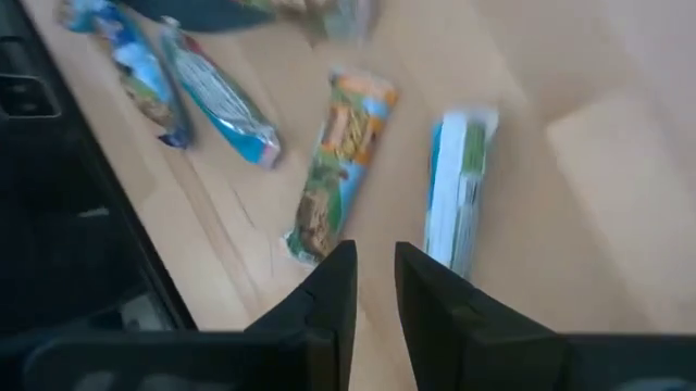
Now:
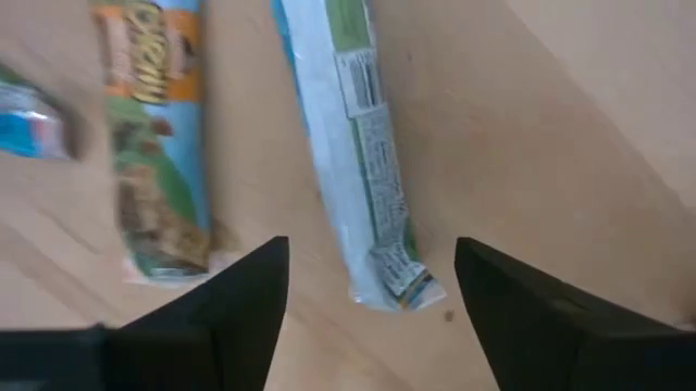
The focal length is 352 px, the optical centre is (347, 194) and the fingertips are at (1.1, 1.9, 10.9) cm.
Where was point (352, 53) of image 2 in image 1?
[470, 175]
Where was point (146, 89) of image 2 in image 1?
[344, 152]
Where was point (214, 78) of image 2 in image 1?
[377, 153]
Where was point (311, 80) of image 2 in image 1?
[442, 182]
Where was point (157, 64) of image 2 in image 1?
[355, 141]
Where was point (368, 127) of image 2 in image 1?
[465, 215]
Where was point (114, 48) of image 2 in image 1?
[336, 127]
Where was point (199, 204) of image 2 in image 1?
[341, 223]
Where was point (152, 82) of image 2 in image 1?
[349, 149]
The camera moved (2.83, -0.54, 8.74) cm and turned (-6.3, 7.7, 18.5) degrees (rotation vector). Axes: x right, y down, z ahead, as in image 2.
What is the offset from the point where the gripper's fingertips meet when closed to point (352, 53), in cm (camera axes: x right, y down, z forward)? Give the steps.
In image 1: (470, 175)
Lens distortion: small
With the camera's turn undone = (470, 175) rotated by (6.3, -7.7, -18.5) degrees = (403, 108)
Disparity in y = 108 - 53 = 55 px
Pixels from centre = 108 - 194 = -86 px
Depth = (focal length × move down - pixels from centre × move ahead) / disparity = (352 × (-0.54) - (-86) × 8.74) / 55 = (-190.08 - (-751.64)) / 55 = 561.56 / 55 = 10.2 cm
Right of the camera = (x - centre x) × depth / focal length = (352 - 347) × 10.2 / 352 = 0.1 cm
Down from the camera = (y - centre y) × depth / focal length = (53 - 194) × 10.2 / 352 = -4.1 cm
From the fingertips = (right, down, depth) - fingertips = (0.1, -4.1, 10.2) - (1.1, 1.9, 10.9) = (-1.0, -6.0, -0.7) cm
Between the fingers? no
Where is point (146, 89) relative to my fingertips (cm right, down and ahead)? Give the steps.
In image 1: (344, 152)
Lens distortion: small
With the camera's turn undone = (344, 152) rotated by (6.3, -7.7, -18.5) degrees = (277, 123)
Disparity in x = 277 - 146 = 131 px
Pixels from centre = 277 - 347 = -70 px
Depth = (focal length × move right - pixels from centre × move ahead) / disparity = (352 × 2.83 - (-70) × 8.74) / 131 = (996.16 - (-611.8)) / 131 = 1607.96 / 131 = 12.3 cm
Right of the camera = (x - centre x) × depth / focal length = (146 - 347) × 12.3 / 352 = -7.0 cm
Down from the camera = (y - centre y) × depth / focal length = (89 - 194) × 12.3 / 352 = -3.7 cm
From the fingertips = (right, down, depth) - fingertips = (-7.0, -3.7, 12.3) - (1.1, 1.9, 10.9) = (-8.1, -5.6, 1.4) cm
Between the fingers? no
